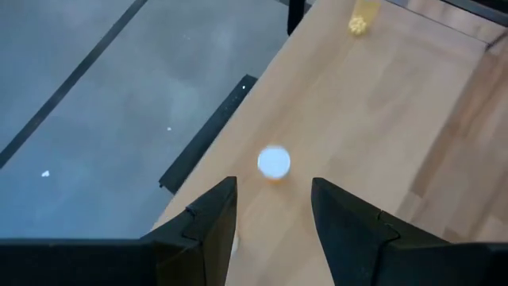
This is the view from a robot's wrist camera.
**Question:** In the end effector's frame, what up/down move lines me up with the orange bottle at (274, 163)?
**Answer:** Down 3.1 cm.

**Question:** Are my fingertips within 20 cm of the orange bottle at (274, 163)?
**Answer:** Yes.

